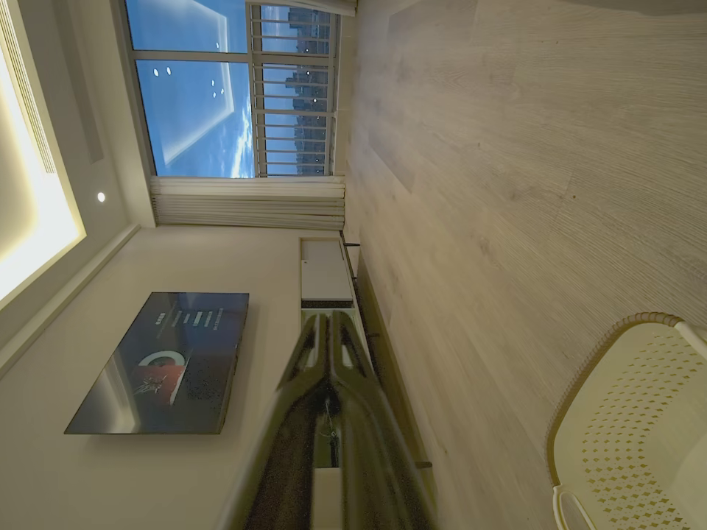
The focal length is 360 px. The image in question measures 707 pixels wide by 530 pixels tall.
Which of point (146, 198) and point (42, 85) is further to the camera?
point (146, 198)

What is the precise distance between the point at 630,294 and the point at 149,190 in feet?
14.28

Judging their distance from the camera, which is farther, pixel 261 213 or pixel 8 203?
pixel 261 213

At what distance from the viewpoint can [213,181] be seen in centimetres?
408.3

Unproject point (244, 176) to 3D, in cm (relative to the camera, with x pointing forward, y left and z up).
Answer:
(428.8, 129.9, 105.7)

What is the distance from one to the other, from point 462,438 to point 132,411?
159.7 cm

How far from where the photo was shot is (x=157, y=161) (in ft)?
13.70

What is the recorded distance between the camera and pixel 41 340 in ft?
7.72

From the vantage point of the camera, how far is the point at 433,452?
144.7cm

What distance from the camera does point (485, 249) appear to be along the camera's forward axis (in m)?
1.04

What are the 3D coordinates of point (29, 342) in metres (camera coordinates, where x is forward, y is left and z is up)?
(2.304, 2.210, -0.533)

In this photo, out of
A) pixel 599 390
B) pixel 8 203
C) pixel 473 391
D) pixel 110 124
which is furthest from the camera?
pixel 110 124

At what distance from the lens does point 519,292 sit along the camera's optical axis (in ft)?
2.91

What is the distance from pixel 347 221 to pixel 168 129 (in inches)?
92.83

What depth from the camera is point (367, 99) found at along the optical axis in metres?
2.78

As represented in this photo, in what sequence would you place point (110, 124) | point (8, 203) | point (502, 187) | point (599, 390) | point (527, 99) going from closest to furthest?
1. point (599, 390)
2. point (527, 99)
3. point (502, 187)
4. point (8, 203)
5. point (110, 124)

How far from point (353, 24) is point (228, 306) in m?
2.85

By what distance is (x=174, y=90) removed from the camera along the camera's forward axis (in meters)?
3.89

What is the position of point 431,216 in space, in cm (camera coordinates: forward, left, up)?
(146.7, -30.3, 18.8)

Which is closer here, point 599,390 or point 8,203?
point 599,390

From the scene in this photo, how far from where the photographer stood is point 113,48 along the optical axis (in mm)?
3356

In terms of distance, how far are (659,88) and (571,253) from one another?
11.51 inches

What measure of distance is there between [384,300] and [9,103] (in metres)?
3.38
